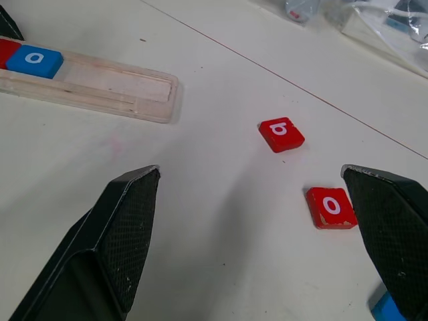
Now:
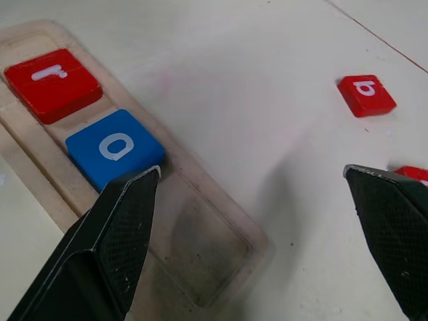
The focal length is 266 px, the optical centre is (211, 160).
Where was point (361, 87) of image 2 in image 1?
[275, 128]
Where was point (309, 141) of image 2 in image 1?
[237, 179]
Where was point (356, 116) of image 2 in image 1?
[274, 151]
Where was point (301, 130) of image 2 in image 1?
[231, 171]
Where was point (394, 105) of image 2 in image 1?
[303, 139]
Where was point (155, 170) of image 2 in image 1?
on the gripper
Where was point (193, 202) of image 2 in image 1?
hidden
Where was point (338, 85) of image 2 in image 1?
[259, 129]
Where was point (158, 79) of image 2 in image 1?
[109, 147]
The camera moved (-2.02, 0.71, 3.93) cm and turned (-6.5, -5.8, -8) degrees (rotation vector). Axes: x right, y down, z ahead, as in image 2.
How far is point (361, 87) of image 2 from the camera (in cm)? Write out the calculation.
Match in image 1: (275, 128)
Lens distortion: small
Without the rotation = (275, 128) rotated by (6.5, 5.8, 8) degrees = (312, 107)
Disparity in x = 312 - 361 = -49 px
Pixels from centre = 312 - 211 = 101 px
Depth = (focal length × move right - pixels from centre × move ahead) / disparity = (266 × (-2.02) - 101 × 3.93) / (-49) = (-537.32 - 396.93) / (-49) = -934.25 / (-49) = 19.1 cm
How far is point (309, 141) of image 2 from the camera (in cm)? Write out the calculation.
Match in image 1: (237, 179)
Lens distortion: small
Without the rotation = (237, 179) rotated by (6.5, 5.8, 8) degrees = (264, 154)
Disparity in x = 264 - 309 = -45 px
Pixels from centre = 264 - 211 = 53 px
Depth = (focal length × move right - pixels from centre × move ahead) / disparity = (266 × (-2.02) - 53 × 3.93) / (-45) = (-537.32 - 208.29) / (-45) = -745.61 / (-45) = 16.6 cm
